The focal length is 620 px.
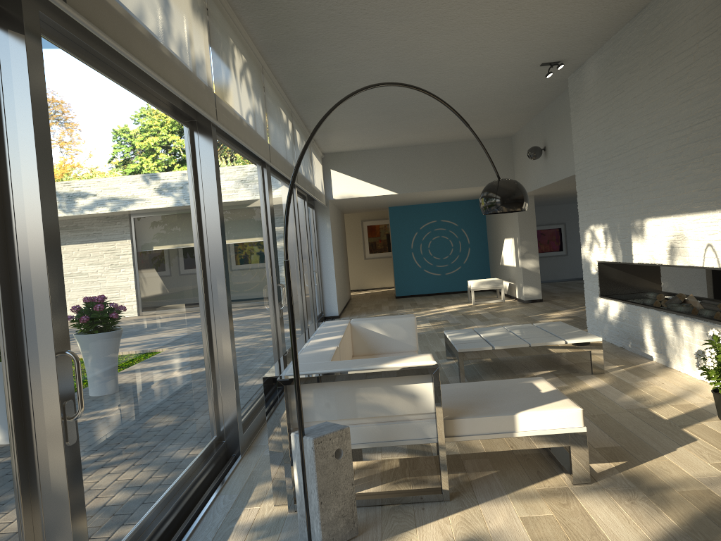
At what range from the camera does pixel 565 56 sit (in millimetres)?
6510

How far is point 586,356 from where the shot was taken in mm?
6129

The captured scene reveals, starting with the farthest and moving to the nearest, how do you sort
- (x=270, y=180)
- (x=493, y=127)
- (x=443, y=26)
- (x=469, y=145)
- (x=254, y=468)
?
(x=469, y=145), (x=493, y=127), (x=270, y=180), (x=443, y=26), (x=254, y=468)

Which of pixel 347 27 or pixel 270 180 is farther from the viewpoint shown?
pixel 270 180

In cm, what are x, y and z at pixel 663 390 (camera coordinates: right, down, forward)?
(224, 95, 461)

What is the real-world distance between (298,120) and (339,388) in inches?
226

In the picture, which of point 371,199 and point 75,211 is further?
point 371,199

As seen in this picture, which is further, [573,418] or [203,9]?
[203,9]

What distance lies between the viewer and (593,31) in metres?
5.76

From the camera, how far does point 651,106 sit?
5270 mm

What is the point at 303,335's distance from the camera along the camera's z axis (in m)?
4.51

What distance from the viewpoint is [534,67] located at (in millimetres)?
6844

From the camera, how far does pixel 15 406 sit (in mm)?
1980

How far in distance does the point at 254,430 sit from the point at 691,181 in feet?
12.2

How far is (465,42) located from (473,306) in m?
6.72

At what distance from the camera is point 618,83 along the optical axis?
592cm

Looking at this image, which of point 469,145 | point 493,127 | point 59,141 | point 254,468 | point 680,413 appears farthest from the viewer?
point 469,145

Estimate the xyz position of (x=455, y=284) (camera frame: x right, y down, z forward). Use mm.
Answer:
(2276, 519, 14896)

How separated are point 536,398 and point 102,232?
7.41 ft

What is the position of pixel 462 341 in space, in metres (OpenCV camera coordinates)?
(0.95, 0.73, 5.76)

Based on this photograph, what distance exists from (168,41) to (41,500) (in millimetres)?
2128

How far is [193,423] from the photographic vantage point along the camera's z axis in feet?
11.3

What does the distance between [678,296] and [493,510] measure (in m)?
3.72
